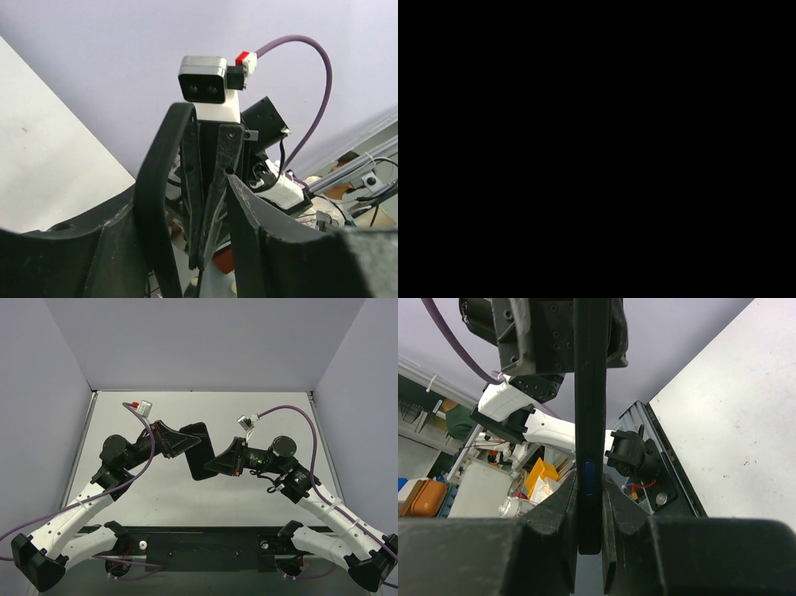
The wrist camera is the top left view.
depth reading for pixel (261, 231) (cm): 7.1
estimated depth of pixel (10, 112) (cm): 57.6
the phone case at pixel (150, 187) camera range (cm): 10.0
